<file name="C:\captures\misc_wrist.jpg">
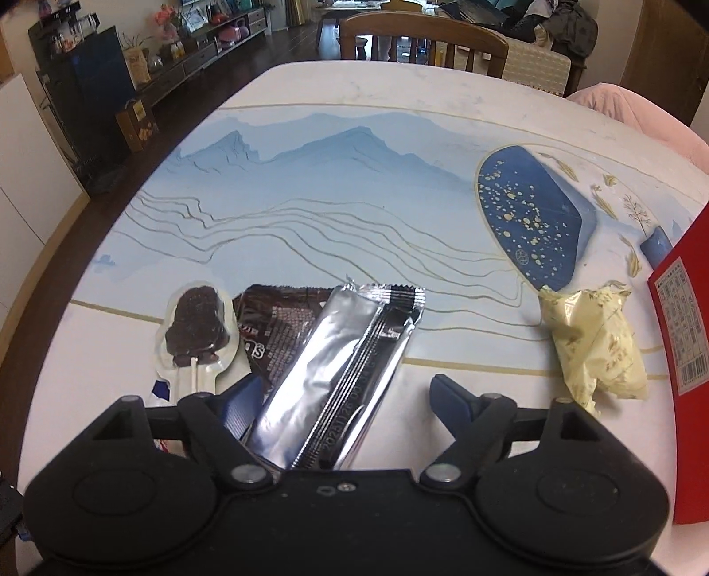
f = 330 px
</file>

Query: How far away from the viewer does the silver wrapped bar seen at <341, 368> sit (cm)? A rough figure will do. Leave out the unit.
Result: 15
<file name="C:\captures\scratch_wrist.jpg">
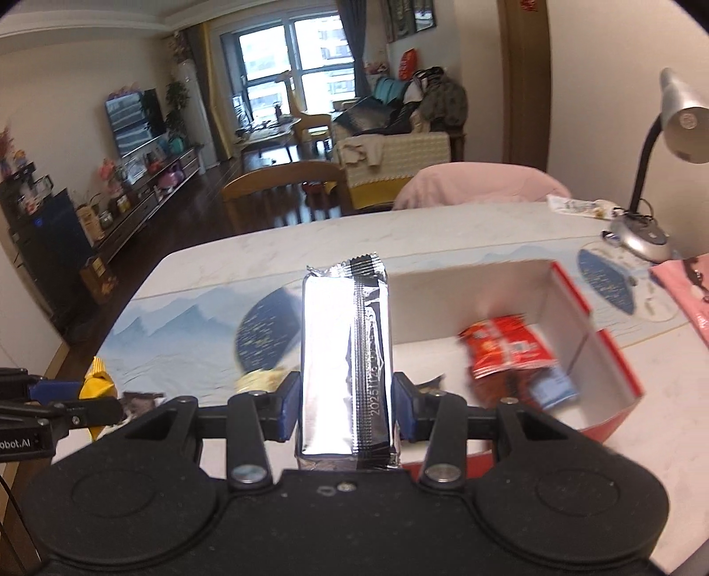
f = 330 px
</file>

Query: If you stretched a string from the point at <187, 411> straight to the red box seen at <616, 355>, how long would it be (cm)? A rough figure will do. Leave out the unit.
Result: 33
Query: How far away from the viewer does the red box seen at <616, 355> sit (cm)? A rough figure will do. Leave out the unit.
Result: 23
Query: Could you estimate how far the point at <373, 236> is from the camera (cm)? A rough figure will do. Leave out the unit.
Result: 64
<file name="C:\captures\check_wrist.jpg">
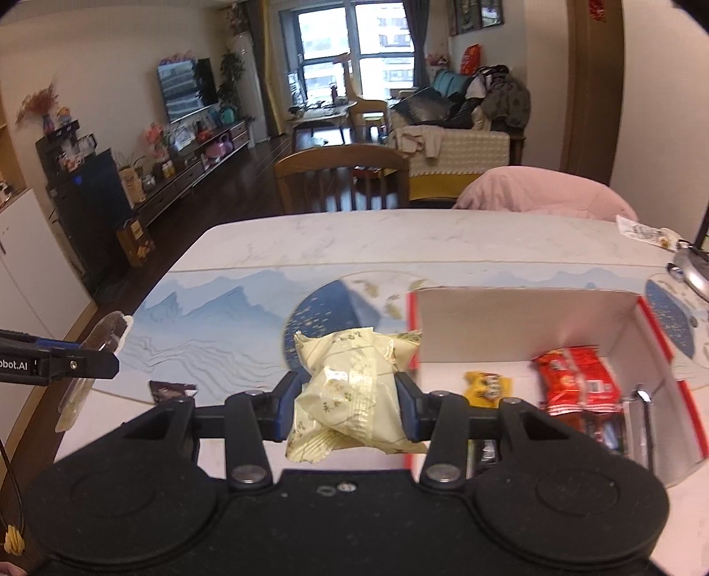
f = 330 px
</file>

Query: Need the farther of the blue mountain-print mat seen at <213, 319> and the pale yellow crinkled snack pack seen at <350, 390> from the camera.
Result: blue mountain-print mat
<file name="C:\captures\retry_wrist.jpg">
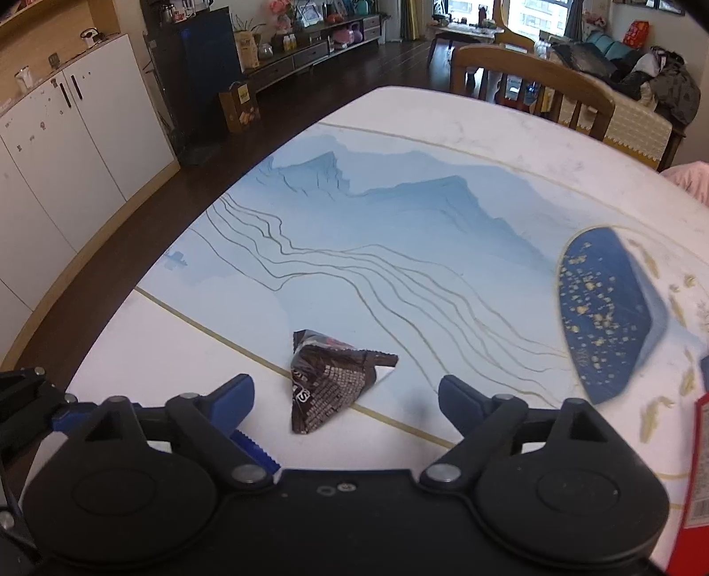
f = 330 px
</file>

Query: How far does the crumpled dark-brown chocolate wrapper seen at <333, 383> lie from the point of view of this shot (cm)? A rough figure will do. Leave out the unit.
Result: 16
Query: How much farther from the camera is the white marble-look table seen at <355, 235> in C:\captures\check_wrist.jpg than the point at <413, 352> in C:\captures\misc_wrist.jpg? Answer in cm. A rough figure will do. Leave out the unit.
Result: 43
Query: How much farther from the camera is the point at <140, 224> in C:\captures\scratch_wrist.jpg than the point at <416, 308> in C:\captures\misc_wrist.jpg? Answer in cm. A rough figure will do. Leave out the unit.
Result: 247
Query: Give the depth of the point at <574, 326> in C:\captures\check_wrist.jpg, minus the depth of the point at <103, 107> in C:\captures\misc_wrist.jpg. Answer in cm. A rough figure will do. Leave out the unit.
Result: -100
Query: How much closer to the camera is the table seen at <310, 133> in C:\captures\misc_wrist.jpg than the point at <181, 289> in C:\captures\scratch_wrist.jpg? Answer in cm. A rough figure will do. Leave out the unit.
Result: 31
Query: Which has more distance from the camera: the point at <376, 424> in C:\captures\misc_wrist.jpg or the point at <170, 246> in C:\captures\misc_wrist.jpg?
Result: point at <170, 246> in C:\captures\misc_wrist.jpg
